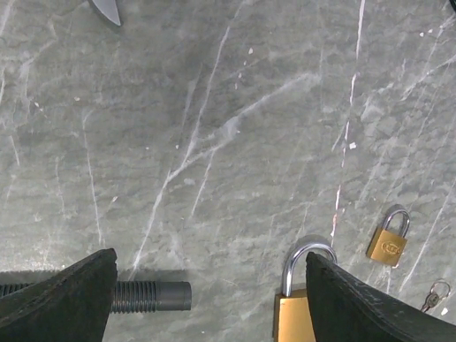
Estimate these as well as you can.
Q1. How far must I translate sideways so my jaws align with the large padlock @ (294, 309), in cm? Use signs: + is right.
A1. +7.0

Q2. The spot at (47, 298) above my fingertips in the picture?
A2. No

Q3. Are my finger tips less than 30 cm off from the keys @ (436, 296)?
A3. No

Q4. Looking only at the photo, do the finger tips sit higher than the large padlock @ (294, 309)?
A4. Yes

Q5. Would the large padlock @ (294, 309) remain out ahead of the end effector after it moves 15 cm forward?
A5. No

